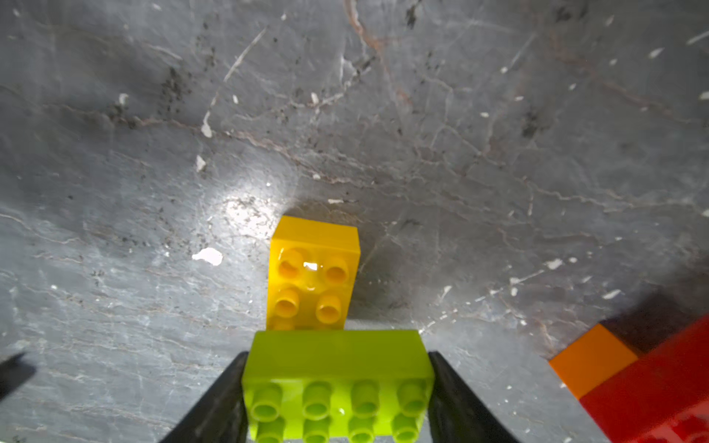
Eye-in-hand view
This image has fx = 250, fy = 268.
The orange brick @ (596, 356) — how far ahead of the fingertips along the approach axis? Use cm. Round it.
2

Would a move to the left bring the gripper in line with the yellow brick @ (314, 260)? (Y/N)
Y

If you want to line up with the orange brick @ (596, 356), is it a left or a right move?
right

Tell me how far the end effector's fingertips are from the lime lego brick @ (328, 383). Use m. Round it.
0.01

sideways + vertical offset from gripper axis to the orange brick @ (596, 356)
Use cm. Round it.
right by 12; down by 2

